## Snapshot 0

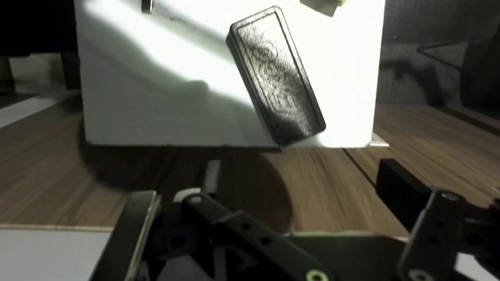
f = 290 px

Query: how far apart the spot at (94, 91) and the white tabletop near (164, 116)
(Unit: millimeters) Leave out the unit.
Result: 75
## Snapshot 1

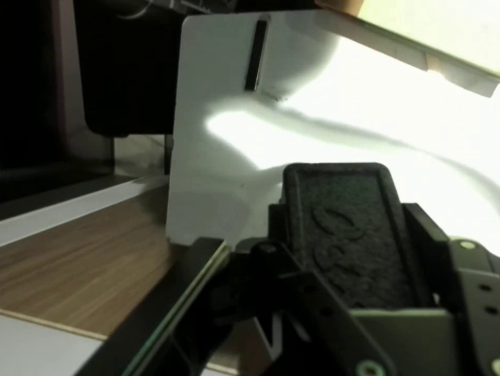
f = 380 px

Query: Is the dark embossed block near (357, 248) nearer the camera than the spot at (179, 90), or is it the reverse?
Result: dark embossed block near (357, 248)
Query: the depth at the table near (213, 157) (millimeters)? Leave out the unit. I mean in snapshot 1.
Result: 334
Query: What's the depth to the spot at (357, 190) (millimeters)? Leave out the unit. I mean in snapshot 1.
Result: 159
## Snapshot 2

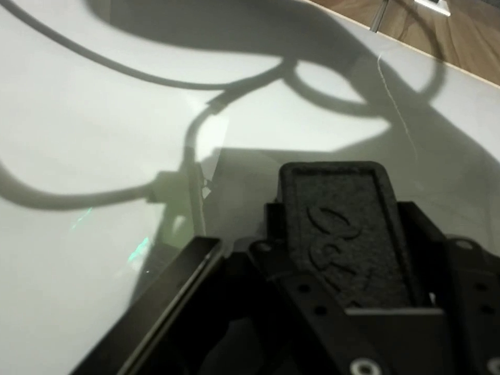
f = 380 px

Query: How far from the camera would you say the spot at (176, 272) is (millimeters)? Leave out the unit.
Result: 111
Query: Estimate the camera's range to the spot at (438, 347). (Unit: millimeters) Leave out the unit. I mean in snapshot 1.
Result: 82
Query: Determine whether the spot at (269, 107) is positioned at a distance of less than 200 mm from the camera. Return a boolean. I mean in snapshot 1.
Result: false
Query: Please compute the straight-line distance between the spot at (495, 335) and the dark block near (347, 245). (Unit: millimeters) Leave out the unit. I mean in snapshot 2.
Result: 69
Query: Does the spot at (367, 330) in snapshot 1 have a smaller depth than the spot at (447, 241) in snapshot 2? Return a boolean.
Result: true
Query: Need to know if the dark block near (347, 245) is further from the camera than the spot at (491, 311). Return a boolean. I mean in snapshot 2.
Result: true
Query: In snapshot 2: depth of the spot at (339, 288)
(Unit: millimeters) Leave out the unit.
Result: 130
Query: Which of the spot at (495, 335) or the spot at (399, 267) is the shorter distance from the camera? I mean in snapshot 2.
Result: spot at (495, 335)
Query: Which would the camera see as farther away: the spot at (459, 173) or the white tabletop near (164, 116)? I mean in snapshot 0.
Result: spot at (459, 173)
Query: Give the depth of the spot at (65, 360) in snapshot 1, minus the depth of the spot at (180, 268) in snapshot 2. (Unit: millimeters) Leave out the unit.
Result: 334
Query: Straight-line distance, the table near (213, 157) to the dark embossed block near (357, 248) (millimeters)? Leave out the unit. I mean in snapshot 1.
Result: 213
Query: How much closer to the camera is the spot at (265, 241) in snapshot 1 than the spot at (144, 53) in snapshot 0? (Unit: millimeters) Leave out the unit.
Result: 156
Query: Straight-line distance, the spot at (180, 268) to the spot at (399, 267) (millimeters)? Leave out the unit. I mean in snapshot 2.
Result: 78
